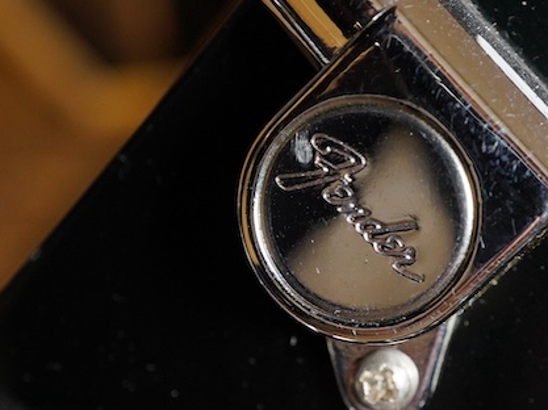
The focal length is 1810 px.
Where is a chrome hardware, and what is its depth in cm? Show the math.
Pixel: (409, 183)
Endpoints: (314, 329), (500, 41)
Apparent span = √((500 - 314)² + (329 - 41)²) = 343 px
Real span ≈ 2.3 cm
Depth = focal length × real span / apparent span = 1810 × 2.3 / 343 = 12.1 cm
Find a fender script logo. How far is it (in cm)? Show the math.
Pixel: (347, 204)
Endpoints: (310, 138), (423, 283)
Apparent span = √((423 - 310)² + (283 - 138)²) = 184 px
Real span ≈ 1.2 cm
Depth = focal length × real span / apparent span = 1810 × 1.2 / 184 = 11.8 cm
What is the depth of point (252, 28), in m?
0.135
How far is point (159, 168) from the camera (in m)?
0.139
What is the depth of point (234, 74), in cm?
13.6
